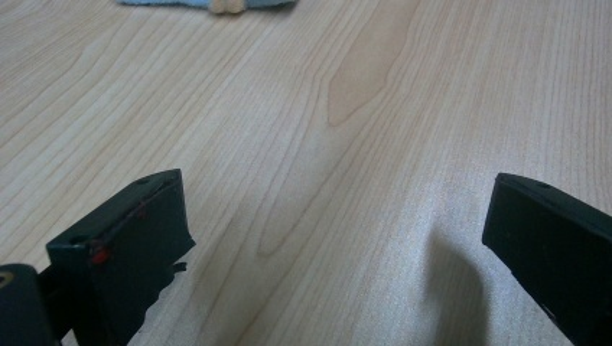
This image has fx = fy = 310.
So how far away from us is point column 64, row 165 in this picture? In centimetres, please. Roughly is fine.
12 cm
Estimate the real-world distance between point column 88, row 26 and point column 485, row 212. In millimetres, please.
208 mm
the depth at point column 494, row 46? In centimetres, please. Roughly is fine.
15 cm
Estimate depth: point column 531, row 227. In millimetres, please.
72 mm
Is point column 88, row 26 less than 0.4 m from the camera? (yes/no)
yes
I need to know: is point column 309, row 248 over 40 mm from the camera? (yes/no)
yes
